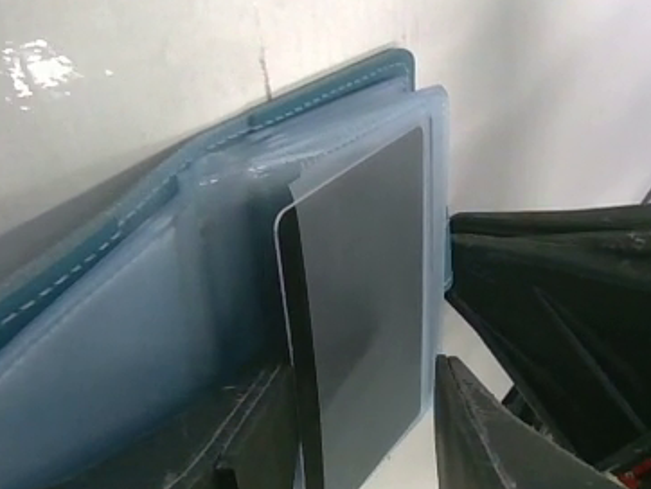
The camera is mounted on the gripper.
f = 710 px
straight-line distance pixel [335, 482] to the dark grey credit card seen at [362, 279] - 2.1 in
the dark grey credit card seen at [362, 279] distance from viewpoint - 6.0 in
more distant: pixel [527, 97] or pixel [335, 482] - pixel [527, 97]
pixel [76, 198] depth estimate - 4.4 in
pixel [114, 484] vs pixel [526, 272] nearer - pixel [114, 484]
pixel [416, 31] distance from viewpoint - 7.1 in
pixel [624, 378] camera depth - 7.2 in
